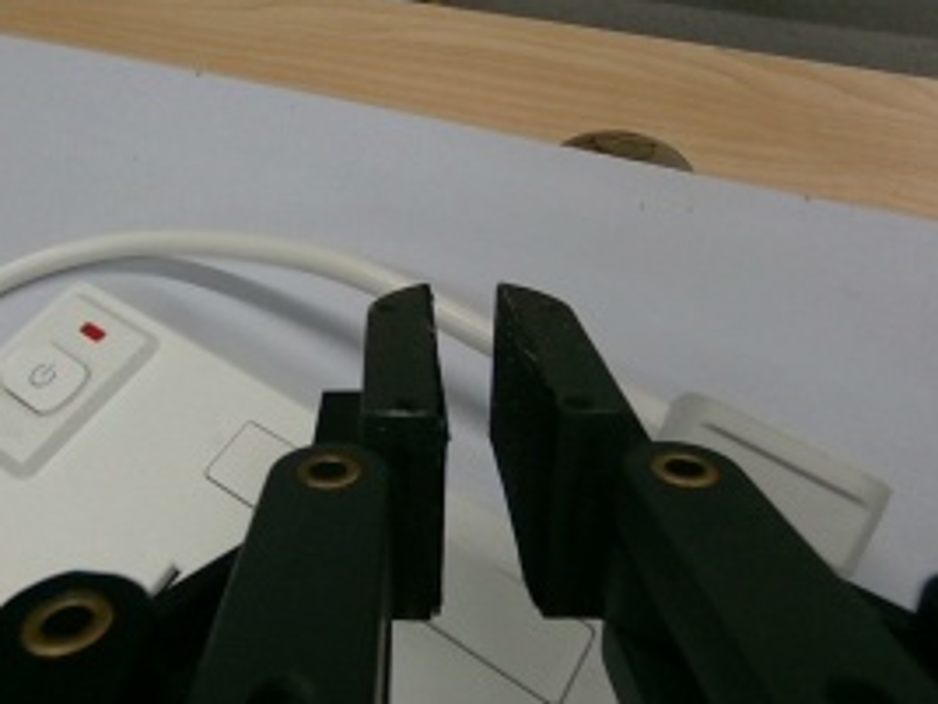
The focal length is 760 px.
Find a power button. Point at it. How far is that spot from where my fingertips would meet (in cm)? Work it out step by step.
Where the fingertips would meet: at (457, 345), depth ≈ 11.2 cm
Power button: at (47, 376), depth ≈ 15.8 cm
Ahead = object depth - fingertip depth = 15.8 - 11.2 = 4.6 cm
Right of the fingertips ≈ -8.2 cm
Down from the fingertips ≈ 0.9 cm
Straight-line distance = √(ahead² + right² + down²) = √(4.6² + (-8.2)² + 0.9²) = 9.4 cm
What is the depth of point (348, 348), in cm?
19.1
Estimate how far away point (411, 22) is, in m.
0.322
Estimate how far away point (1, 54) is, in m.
0.290
